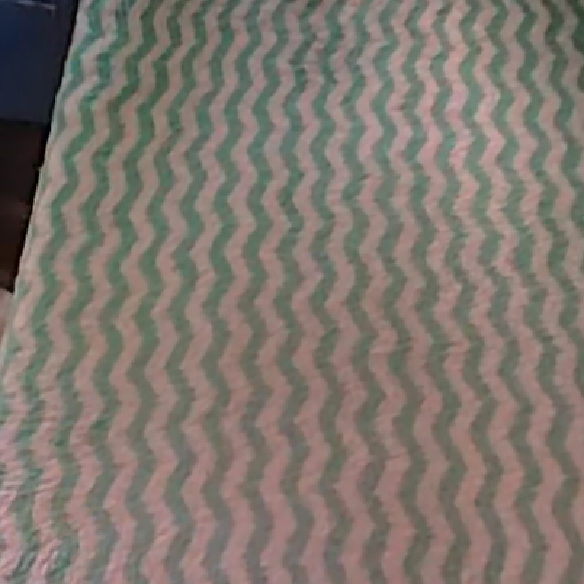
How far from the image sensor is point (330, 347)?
1.680 ft

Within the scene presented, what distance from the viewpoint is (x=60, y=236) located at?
52.7 cm

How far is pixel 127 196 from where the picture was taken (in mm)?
541

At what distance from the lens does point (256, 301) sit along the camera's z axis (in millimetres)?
520

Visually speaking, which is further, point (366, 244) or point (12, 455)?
point (366, 244)

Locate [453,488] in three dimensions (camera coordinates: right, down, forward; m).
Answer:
(0.075, 0.092, 0.486)

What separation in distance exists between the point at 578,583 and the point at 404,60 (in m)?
0.305

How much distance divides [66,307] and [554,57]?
330 millimetres

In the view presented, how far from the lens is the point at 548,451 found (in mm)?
499

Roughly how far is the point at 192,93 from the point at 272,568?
266mm

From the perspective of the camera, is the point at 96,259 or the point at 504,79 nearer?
the point at 96,259

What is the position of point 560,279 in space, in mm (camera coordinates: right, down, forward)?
(140, -7, 544)

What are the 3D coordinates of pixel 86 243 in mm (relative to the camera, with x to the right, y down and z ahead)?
(-109, -26, 526)

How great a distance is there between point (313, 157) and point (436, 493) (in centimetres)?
19.5

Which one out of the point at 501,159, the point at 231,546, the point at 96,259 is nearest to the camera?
the point at 231,546

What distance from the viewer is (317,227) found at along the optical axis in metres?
0.544

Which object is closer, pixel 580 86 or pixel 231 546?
pixel 231 546

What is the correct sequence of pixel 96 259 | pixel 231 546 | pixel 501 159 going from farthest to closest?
pixel 501 159 > pixel 96 259 > pixel 231 546

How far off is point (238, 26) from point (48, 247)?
0.182 meters

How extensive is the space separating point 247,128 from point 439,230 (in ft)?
0.395

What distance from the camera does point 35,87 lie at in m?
0.687

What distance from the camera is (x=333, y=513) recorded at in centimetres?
47.6

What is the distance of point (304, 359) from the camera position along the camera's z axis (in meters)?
0.508
